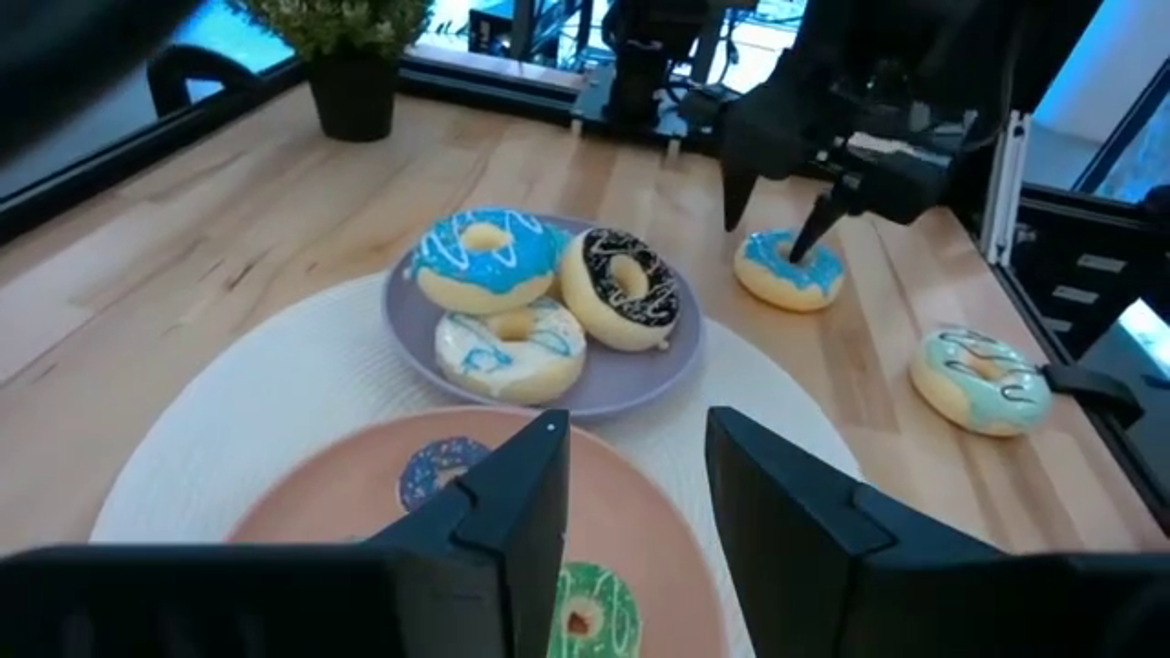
**Question:** Guess how far the small blue donut seen at (452, 454) is from the lens. No need to be exact. Don't use digits.
**Answer:** twenty-eight centimetres

**Question:** How long is the small white donut seen at (509, 353) in actual size? No need to be exact. Don't use digits.
**Answer:** eight centimetres

**Question:** I want to know how far the purple plate is from the camera. No need to be exact. Don't use digits.
**Answer:** thirty-five centimetres

**Question:** What depth would a depth sensor at the camera report for the small white donut seen at (509, 353)? No need to be exact. Don't use digits.
**Answer:** thirty-one centimetres

**Question:** what depth is the small green donut seen at (595, 615) at
No need to be exact. Don't use digits.
**Answer:** twenty-three centimetres

